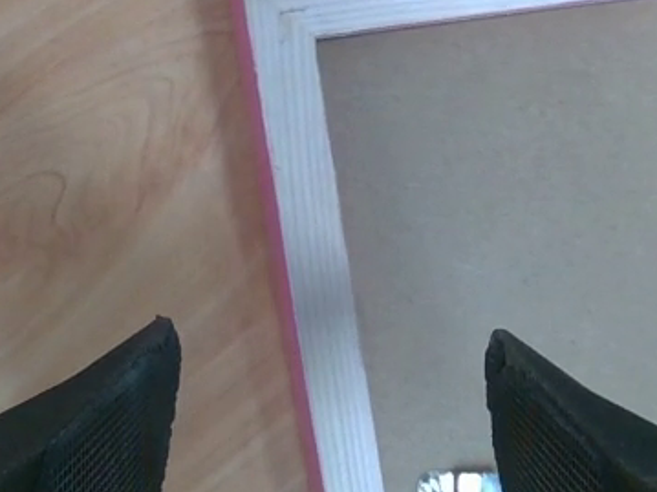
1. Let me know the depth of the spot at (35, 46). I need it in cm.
Roughly 17.2 cm
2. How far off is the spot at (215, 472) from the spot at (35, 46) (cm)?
Roughly 10.8 cm
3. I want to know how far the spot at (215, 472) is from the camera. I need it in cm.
Roughly 19.3 cm
